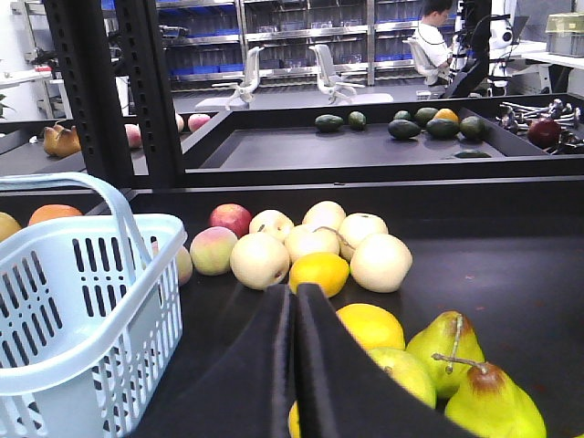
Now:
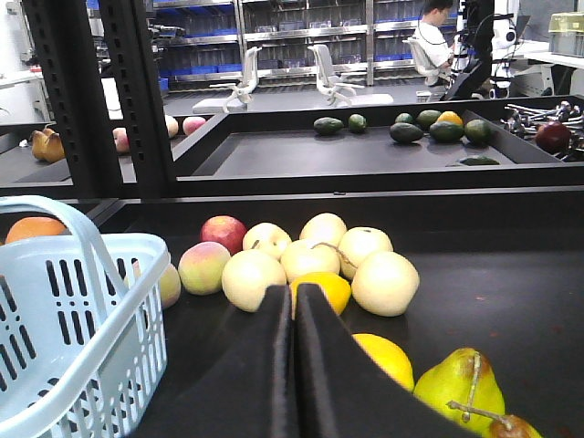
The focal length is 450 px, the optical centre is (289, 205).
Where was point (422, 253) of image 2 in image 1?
[416, 237]
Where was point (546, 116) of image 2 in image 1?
[539, 113]
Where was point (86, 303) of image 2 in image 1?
[108, 278]
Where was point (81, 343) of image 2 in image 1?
[103, 315]
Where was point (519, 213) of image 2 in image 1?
[508, 202]
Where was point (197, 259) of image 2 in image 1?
[207, 242]
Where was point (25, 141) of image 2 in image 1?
[34, 138]
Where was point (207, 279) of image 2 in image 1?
[217, 260]
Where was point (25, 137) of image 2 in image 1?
[35, 133]
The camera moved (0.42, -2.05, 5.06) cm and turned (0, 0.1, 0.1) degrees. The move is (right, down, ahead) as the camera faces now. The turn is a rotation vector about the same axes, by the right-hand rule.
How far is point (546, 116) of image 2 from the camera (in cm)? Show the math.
In image 1: (539, 113)
Lens distortion: small
Without the rotation = (539, 113) rotated by (0, -0.1, -0.1) degrees = (538, 113)
Shift in x = 538 - 546 = -8 px, too small to triangulate
Depth ≈ 138.3 cm
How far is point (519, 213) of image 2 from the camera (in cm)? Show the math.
In image 1: (508, 202)
Lens distortion: small
Without the rotation = (508, 202) rotated by (0, -0.1, -0.1) degrees = (507, 202)
Shift in x = 507 - 519 = -12 px
Pixels from centre = 507 - 289 = 218 px
Depth = (focal length * move right - pixels from centre * move ahead) / shift = (450 * 0.42 - 218 * 5.06) / (-12) = (189 - 1103.08) / (-12) = -914.08 / (-12) = 76.2 cm
